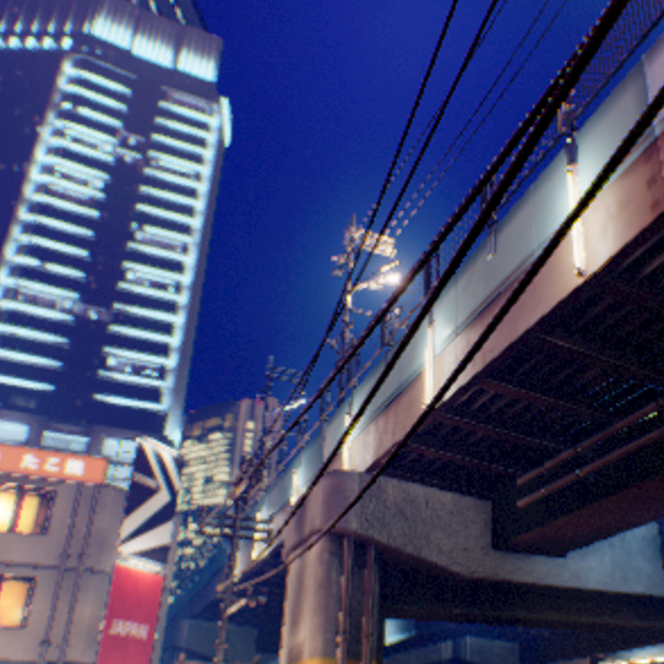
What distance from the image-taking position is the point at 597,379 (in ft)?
41.8

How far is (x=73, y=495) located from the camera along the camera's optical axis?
26.8 meters

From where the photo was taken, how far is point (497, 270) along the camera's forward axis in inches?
492

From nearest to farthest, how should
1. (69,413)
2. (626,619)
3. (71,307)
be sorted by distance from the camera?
(626,619) → (69,413) → (71,307)

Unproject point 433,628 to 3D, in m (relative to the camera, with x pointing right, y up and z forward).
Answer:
(4.66, -13.35, 31.02)

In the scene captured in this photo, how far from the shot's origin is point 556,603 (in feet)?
60.6

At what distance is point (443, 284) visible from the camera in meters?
2.99

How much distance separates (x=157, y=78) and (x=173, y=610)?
1915 inches

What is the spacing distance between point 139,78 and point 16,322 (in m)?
27.1

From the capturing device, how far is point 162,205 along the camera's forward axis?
221 ft

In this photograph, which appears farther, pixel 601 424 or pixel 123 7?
pixel 123 7

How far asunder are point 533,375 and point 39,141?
61807 mm

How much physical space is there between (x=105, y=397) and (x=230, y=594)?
147 ft

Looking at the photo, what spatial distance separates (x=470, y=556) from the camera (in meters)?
16.9

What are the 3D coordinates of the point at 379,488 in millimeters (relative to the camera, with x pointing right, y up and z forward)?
(1226, -3758, 17004)

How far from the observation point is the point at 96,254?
63.2 metres

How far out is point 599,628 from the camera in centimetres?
1949

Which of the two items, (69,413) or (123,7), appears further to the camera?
(123,7)

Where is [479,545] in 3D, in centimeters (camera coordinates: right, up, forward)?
(368, -527, 1707)

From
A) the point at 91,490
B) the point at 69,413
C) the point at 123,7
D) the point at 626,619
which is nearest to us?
the point at 626,619

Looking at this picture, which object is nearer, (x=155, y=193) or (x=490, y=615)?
(x=490, y=615)

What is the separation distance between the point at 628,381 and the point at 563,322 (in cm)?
212

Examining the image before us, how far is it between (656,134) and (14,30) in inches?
2852
